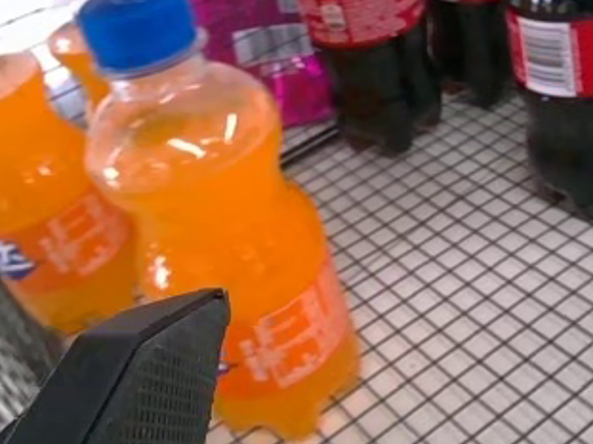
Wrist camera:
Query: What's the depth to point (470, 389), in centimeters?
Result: 26.4 cm.
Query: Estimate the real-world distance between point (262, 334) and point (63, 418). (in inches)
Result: 6.6 in.
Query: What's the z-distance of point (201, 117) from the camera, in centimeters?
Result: 21.0 cm.
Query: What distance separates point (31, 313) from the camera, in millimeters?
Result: 349 mm.
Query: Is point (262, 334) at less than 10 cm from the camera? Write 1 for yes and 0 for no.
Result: 0
